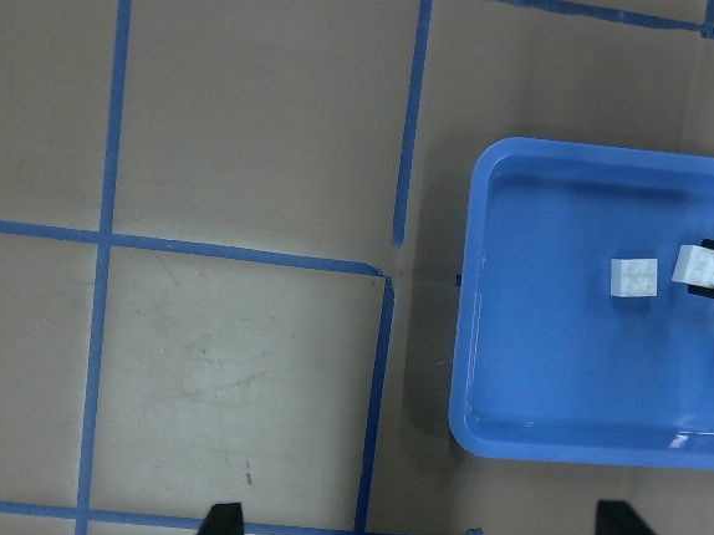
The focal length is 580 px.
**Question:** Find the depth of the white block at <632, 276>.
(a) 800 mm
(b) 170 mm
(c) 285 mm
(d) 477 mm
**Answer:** d

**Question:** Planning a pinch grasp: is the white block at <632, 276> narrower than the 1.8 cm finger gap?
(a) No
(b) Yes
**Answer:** a

